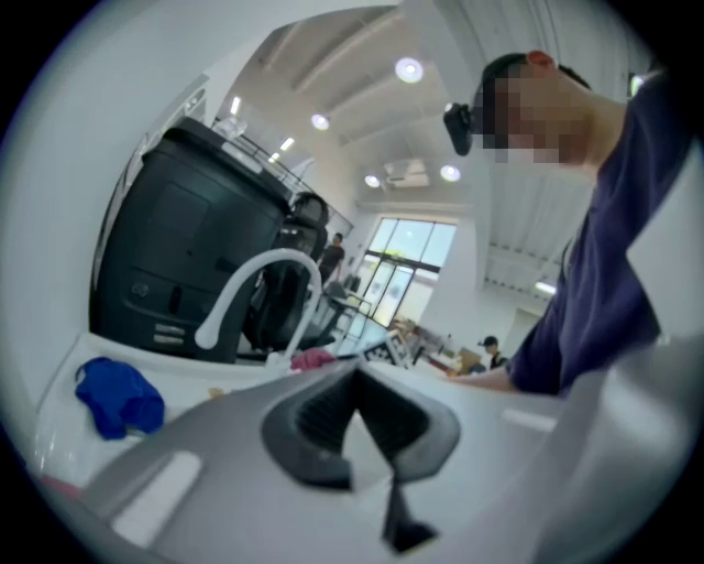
<question>I need to know which of the spot at column 449, row 270 and the spot at column 411, row 206 is farther from the camera.</question>
<answer>spot at column 411, row 206</answer>
<question>I need to know which of the spot at column 371, row 217 and the spot at column 503, row 345 is farther from the camera.</question>
<answer>spot at column 371, row 217</answer>
<question>I need to know which of the spot at column 376, row 286 and the spot at column 460, row 206 is farther from the camera.</question>
<answer>spot at column 376, row 286</answer>
<question>Compute the depth of the spot at column 266, row 284 in camera coordinates. [m] A rough figure will do. Just the number.</question>
<answer>0.8</answer>
<question>How far do you reckon the spot at column 503, row 345 is from the spot at column 411, row 206? [m] A rough figure will do. Just the number.</question>
<answer>5.0</answer>
